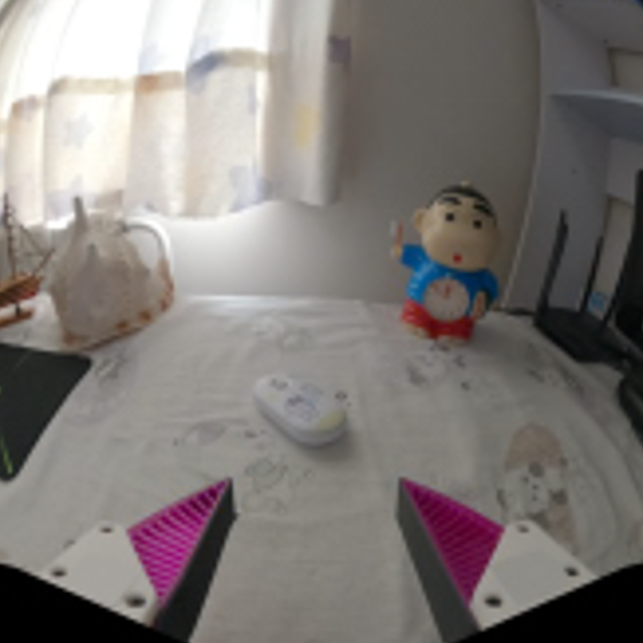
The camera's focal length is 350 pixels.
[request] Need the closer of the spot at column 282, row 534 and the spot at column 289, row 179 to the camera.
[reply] the spot at column 282, row 534
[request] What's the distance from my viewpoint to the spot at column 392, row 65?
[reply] 22.8 inches
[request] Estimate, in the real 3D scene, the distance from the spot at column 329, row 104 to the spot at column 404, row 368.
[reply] 18.9 inches
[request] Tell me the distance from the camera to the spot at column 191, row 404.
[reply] 12.7 inches
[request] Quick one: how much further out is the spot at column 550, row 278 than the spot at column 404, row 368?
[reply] 5.3 inches
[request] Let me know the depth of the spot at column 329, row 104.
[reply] 21.2 inches
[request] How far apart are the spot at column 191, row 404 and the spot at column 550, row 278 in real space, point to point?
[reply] 25.1 inches
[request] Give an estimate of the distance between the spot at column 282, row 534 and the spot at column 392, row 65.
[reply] 32.5 inches
